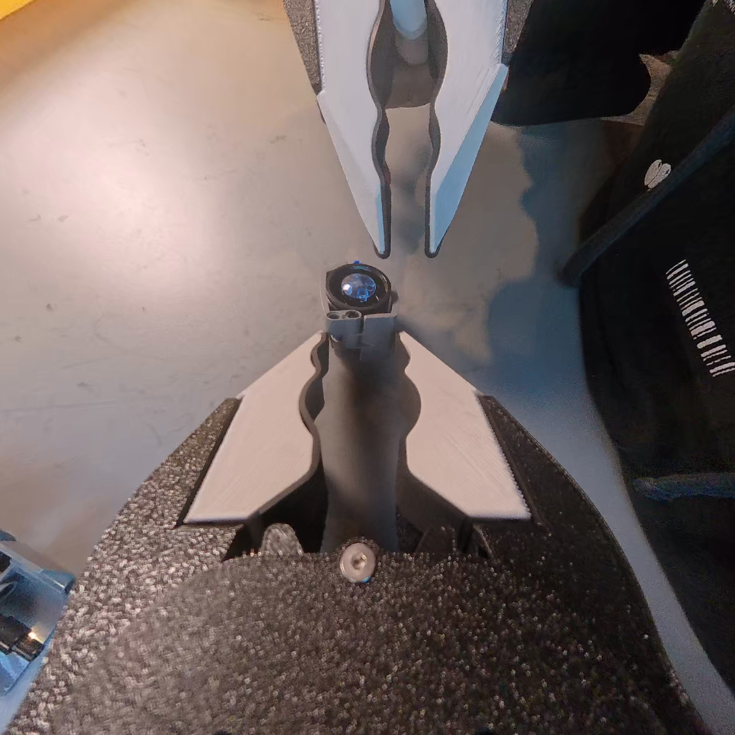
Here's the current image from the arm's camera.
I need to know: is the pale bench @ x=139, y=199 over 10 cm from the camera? Yes.
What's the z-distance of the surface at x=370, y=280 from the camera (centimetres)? 14.4 cm.
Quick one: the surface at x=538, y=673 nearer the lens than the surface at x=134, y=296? Yes.
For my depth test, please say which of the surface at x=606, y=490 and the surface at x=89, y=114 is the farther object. The surface at x=89, y=114 sits farther back.
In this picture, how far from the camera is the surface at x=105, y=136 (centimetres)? Estimated at 19.0 cm.
